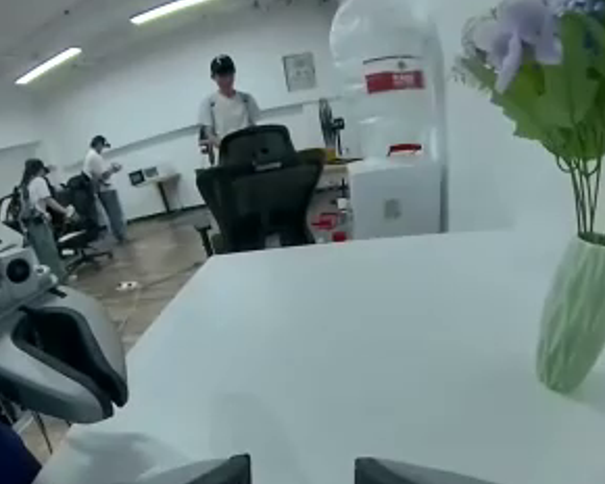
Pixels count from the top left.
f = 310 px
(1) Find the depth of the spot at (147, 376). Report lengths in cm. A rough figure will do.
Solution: 31
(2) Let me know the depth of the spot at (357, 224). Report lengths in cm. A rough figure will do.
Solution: 109
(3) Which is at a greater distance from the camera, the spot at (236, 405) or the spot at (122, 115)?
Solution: spot at (122, 115)
